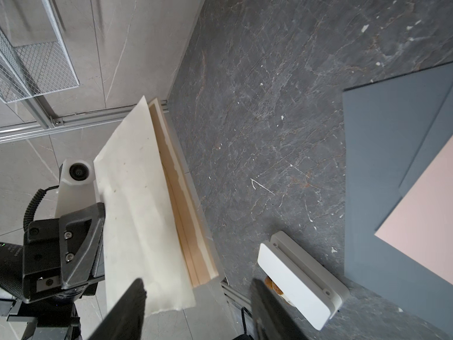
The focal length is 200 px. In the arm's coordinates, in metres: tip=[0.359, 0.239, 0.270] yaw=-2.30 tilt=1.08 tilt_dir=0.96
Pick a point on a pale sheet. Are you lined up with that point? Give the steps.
Pale sheet: pixel (141, 241)
Going straight down, the gripper lands at: (427, 161)
Gap right in the image ~ -0.055 m
Gap up in the image ~ -0.017 m
Image right, in the arm's axes = (cos(yaw), sin(yaw)) = (cos(-2.30), sin(-2.30)) = (-0.666, -0.746)
Image up, in the arm's axes = (-sin(yaw), cos(yaw)) = (0.746, -0.666)
Move = gap right * image right + gap up * image up = -0.055 * (-0.666, -0.746) + (-0.017) * (0.746, -0.666) = (0.024, 0.052) m
New position = tip + move = (0.359, 0.239) + (0.024, 0.052) = (0.383, 0.291) m
Distance to move = sqrt(0.024**2 + 0.052**2) = 0.057 m
Lined up (within 0.02 m)? 0.057 >= 0.02, so no
